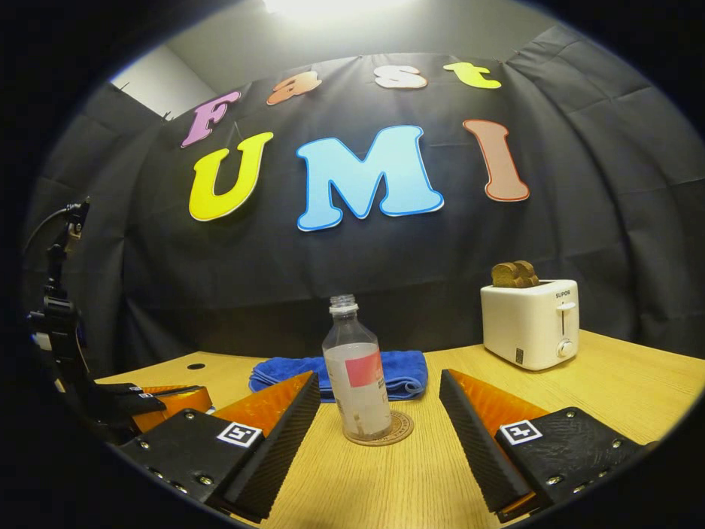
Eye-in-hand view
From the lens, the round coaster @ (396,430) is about 21cm away.
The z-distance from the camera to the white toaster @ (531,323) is 28cm.
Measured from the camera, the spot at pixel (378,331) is 53cm away.
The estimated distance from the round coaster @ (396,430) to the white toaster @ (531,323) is 26cm.
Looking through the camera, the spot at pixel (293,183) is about 59cm away.
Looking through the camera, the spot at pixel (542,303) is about 27cm away.
